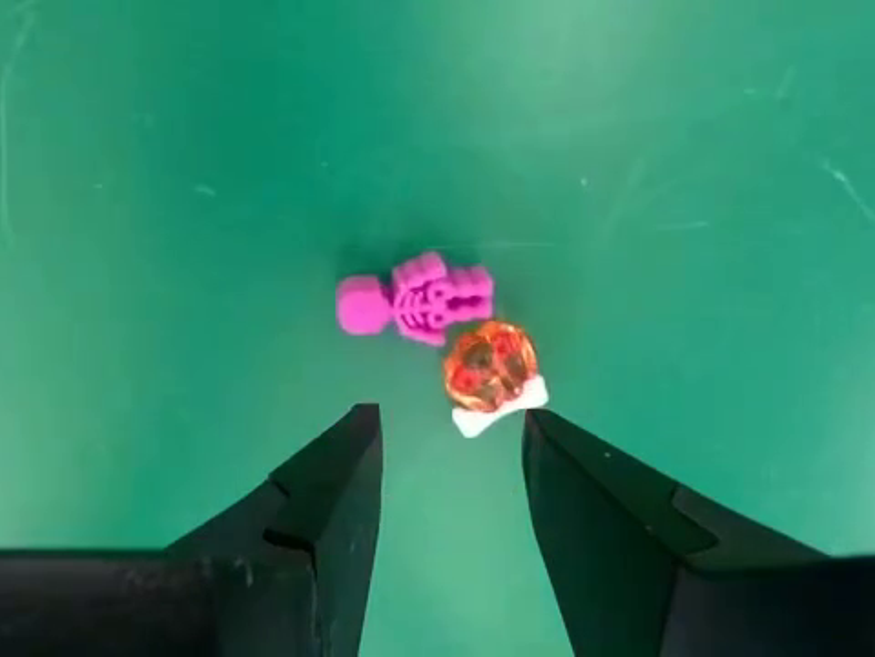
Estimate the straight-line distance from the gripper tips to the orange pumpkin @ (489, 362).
about 2.1 centimetres
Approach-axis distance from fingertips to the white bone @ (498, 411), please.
about 1.6 centimetres
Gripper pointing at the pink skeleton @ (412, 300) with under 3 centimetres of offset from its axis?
yes
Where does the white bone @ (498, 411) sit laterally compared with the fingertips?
right: 1.0 centimetres
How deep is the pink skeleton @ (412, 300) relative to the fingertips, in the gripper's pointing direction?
about 2.3 centimetres
